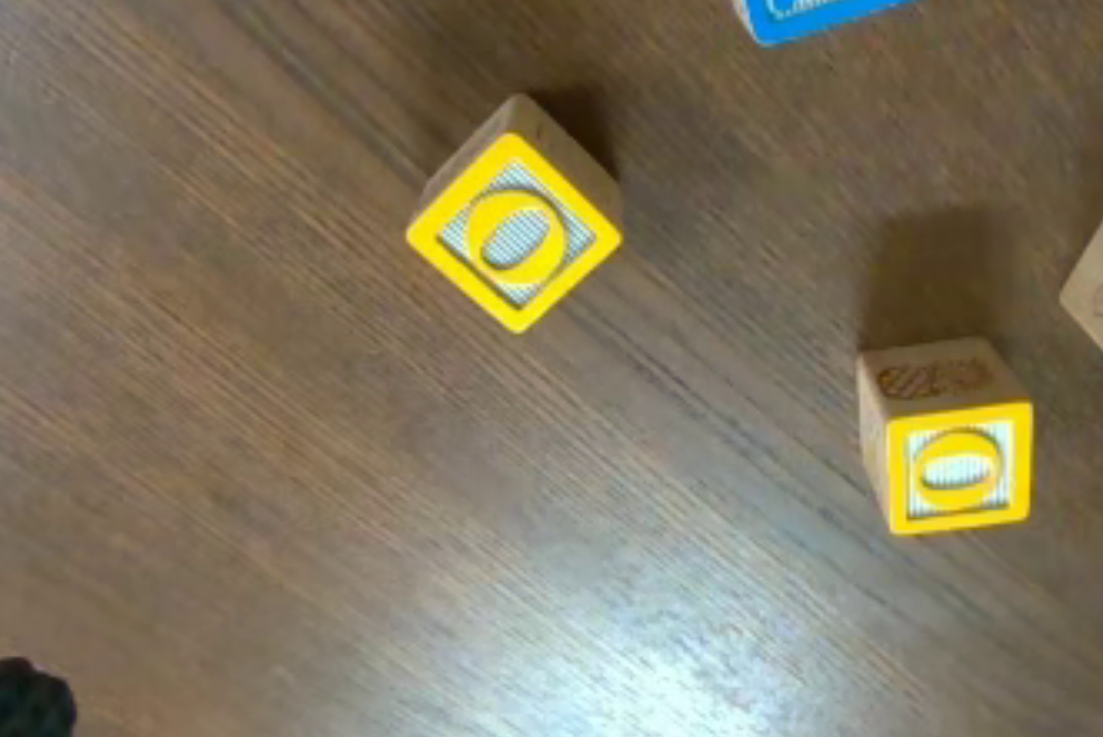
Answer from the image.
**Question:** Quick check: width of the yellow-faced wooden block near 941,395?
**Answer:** 3.4 centimetres.

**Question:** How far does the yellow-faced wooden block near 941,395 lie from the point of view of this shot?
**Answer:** 22.9 centimetres.

